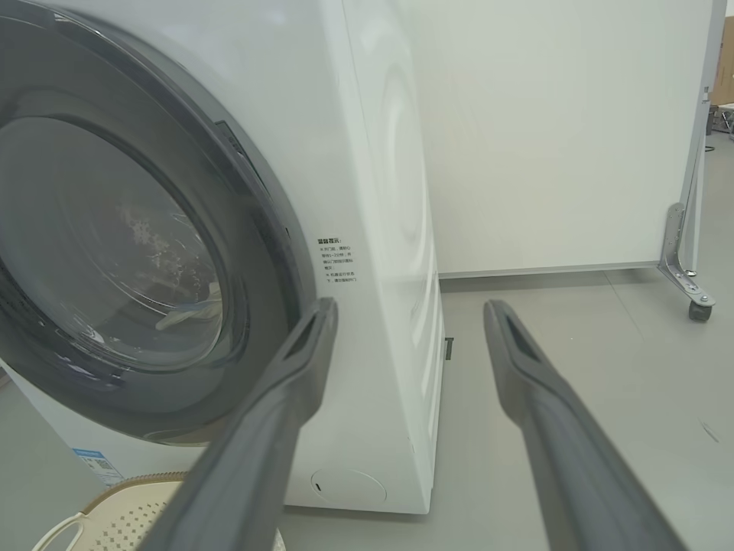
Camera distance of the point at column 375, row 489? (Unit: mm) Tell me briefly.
Looks like 492 mm.

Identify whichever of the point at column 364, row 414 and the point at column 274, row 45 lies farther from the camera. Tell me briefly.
The point at column 364, row 414 is the farther one.

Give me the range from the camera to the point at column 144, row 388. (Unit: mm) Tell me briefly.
412 mm or so.

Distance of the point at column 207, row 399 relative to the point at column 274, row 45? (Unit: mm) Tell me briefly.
Approximately 326 mm.

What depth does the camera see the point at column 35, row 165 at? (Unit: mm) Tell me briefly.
About 331 mm.

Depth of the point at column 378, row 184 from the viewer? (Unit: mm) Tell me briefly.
Maybe 336 mm.

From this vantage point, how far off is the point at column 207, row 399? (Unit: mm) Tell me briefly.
The depth is 391 mm.

